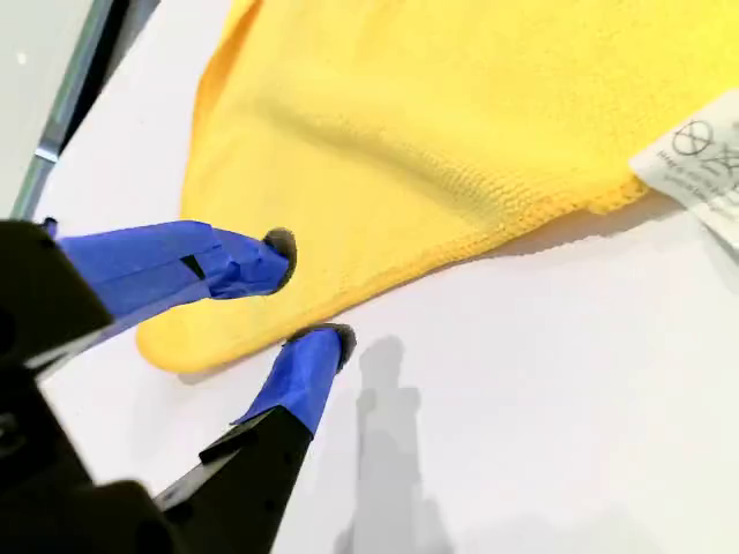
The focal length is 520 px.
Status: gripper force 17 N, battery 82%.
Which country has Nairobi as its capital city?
Kenya
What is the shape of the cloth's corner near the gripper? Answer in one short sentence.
The corner is rounded.
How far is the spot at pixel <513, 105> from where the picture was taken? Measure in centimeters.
15.6
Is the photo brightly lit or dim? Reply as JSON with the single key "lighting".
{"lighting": "bright"}
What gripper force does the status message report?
17 N
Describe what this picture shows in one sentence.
A black gripper with blue tape on its fingers is positioned over the edge of a yellow cloth lying on a white surface.
